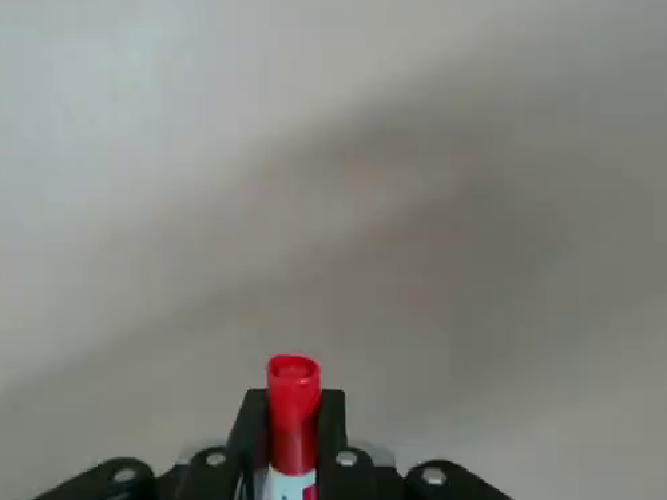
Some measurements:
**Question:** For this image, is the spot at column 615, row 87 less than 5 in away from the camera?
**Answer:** No

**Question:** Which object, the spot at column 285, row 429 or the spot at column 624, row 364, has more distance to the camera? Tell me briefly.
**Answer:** The spot at column 624, row 364 is the farther one.

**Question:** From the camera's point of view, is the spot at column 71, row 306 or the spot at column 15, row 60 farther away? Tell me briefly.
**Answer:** The spot at column 71, row 306 lies farther out.

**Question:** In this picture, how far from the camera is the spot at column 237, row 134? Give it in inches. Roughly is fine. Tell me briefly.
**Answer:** Around 11 in.

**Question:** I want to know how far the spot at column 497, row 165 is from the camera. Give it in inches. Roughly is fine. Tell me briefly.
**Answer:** It's roughly 12 in from the lens.

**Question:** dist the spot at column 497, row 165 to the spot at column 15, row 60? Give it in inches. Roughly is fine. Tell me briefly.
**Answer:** Around 10 in, point to point.

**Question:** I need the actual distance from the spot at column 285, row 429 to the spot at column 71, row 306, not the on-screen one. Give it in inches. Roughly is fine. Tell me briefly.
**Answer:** Somewhere around 8 in.

